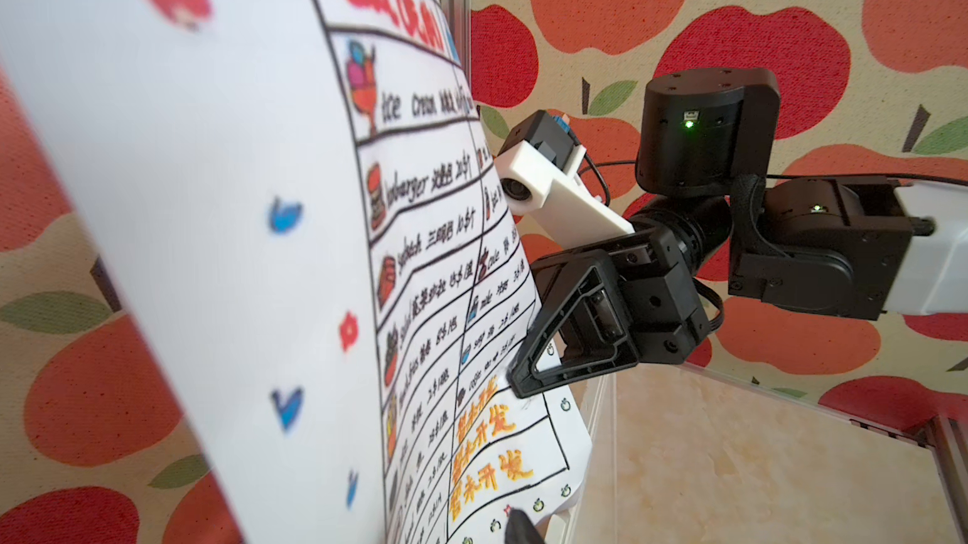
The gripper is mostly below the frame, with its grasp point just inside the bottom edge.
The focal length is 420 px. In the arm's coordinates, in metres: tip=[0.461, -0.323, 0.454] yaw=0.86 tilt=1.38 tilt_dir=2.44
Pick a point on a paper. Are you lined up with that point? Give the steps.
Paper: pixel (233, 69)
Going straight down, the gripper lands: below the image
Error right in the image ≈ -0.011 m
Error up in the image ≈ -0.001 m
Image right, in the arm's axes = (cos(yaw), sin(yaw)) = (cos(0.86), sin(0.86)) = (0.652, 0.758)
Image up, in the arm's axes = (-sin(yaw), cos(yaw)) = (-0.758, 0.652)
Move = error right × image right + error up × image up = -0.011 × (0.652, 0.758) + (-0.001) × (-0.758, 0.652) = (-0.006, -0.009) m
Target = tip + move = (0.461, -0.323) + (-0.006, -0.009) = (0.455, -0.332) m
Distance to move = √((-0.006)² + (-0.009)²) = 0.011 m
Lined up (within 0.02 m)? 0.011 < 0.02, so yes
